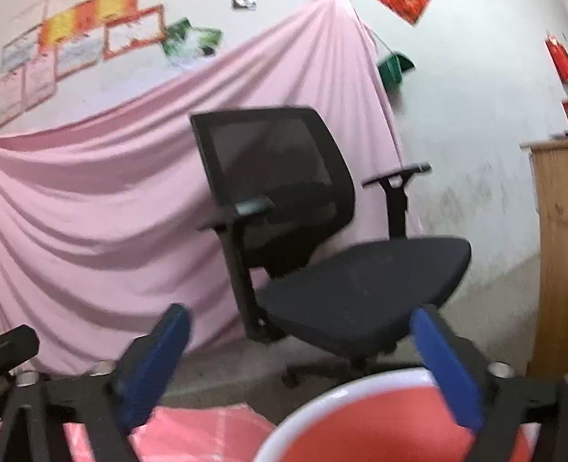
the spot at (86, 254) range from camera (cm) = 88.4
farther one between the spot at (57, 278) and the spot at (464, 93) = spot at (464, 93)
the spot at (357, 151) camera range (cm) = 103.0
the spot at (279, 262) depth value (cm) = 85.2
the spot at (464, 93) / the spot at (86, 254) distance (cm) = 176.9
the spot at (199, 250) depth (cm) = 97.5
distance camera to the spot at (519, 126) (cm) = 123.1
